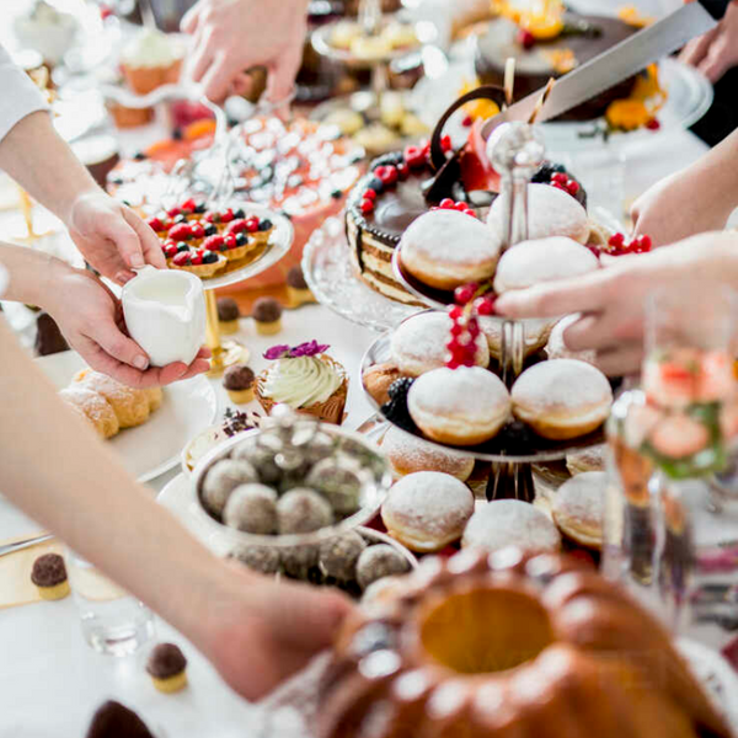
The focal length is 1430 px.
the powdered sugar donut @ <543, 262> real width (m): 0.08
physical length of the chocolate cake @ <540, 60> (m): 0.23
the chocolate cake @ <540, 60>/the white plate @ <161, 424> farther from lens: chocolate cake
